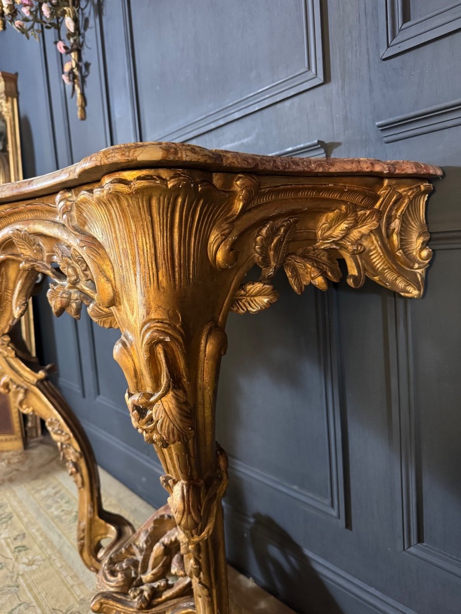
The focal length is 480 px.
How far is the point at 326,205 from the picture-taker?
0.76m

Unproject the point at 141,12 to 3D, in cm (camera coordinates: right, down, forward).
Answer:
(-28, -92, 149)

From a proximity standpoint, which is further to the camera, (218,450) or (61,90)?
(61,90)

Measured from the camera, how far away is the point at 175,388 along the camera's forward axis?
2.07ft

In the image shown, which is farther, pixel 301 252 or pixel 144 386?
pixel 301 252

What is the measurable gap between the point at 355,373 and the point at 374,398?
7 centimetres

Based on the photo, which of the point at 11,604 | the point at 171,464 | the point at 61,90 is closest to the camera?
the point at 171,464

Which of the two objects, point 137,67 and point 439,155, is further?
point 137,67

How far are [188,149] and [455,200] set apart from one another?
55 cm

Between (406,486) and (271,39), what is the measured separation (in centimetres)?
105

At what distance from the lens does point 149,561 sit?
4.21 feet

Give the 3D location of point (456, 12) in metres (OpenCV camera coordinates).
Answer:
(0.38, -0.49, 0.80)

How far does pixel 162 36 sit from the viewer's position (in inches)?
56.1

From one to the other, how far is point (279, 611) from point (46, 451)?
163 centimetres

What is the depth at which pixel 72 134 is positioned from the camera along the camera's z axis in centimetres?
204

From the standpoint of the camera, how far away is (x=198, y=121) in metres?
1.35

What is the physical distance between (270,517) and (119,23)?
1.63 m

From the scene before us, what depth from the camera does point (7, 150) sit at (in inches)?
99.1

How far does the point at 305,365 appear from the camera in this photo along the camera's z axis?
1188 millimetres

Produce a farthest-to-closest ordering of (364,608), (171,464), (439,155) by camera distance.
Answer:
(364,608) → (439,155) → (171,464)

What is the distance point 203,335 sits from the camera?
2.16ft

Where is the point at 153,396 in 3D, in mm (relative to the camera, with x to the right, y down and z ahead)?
(-102, 119, 633)

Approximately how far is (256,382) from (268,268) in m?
0.65
